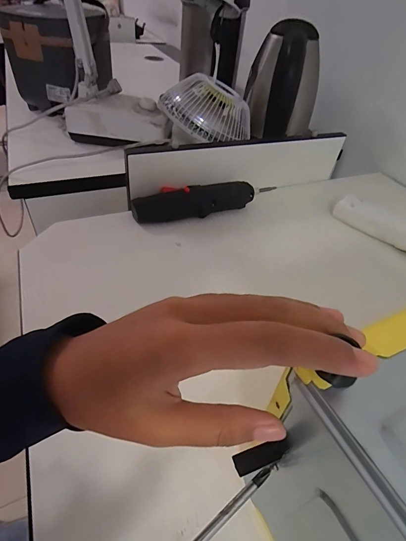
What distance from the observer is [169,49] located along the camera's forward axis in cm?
150.5

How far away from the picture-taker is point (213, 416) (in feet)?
0.44

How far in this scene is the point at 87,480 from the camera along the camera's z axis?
0.23m

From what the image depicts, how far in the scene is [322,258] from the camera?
0.48 metres

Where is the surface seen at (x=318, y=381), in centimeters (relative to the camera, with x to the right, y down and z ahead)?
(4.7, 4.6, 13.1)

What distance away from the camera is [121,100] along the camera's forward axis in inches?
24.95

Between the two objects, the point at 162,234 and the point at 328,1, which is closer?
the point at 162,234

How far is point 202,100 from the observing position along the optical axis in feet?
1.88

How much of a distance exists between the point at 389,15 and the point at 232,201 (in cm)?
79.9

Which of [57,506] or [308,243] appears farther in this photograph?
[308,243]

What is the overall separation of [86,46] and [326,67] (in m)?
0.70

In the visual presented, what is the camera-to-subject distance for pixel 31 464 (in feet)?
0.75

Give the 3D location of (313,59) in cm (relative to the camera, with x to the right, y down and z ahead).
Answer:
(21.0, -40.4, 60.6)

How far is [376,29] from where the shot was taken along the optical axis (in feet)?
2.84

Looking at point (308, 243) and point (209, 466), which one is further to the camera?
point (308, 243)

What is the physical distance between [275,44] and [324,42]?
0.39 m

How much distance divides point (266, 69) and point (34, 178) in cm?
48.5

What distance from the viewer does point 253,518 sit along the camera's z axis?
0.715 ft

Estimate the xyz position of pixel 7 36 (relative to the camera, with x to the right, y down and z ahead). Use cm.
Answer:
(-39.2, -46.9, 63.6)

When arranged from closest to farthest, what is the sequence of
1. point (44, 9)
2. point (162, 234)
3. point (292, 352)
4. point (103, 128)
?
point (292, 352) < point (162, 234) < point (103, 128) < point (44, 9)

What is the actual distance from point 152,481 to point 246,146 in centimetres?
44.7

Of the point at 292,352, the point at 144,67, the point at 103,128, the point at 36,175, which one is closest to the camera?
the point at 292,352
